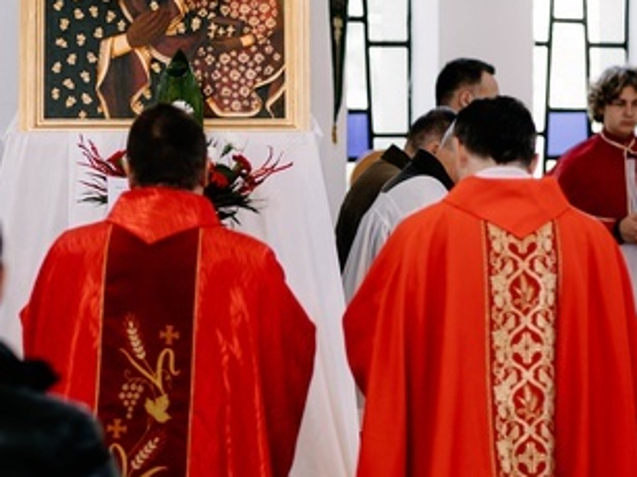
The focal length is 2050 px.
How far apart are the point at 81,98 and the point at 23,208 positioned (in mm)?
416

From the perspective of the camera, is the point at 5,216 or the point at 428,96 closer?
the point at 5,216

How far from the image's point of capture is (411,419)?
5639mm

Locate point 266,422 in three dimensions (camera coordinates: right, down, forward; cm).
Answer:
(-14, 49, 549)

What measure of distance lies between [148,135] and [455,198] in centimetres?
92

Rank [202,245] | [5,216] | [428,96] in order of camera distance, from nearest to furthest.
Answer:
1. [202,245]
2. [5,216]
3. [428,96]

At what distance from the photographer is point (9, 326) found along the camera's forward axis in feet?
22.7

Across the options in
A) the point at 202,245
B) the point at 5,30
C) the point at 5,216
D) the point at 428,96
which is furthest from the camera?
the point at 428,96

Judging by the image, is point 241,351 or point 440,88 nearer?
point 241,351

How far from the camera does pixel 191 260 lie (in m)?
5.40

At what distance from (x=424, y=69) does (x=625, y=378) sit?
6945mm

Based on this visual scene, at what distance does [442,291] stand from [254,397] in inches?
23.6

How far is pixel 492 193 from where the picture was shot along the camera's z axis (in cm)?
556

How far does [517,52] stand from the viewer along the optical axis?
12475 mm

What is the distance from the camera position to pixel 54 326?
551 cm

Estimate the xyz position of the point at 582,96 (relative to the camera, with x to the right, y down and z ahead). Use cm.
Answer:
(166, -90, 1311)

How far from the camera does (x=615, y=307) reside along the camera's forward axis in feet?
18.5

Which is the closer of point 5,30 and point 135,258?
point 135,258

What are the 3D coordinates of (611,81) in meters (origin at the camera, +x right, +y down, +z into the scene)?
(1.47, -0.79, 10.48)

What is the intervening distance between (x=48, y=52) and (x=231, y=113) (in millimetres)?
644

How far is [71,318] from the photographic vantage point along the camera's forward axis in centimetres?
551

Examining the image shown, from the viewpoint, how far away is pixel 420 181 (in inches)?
306

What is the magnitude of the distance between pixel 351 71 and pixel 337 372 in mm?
5791
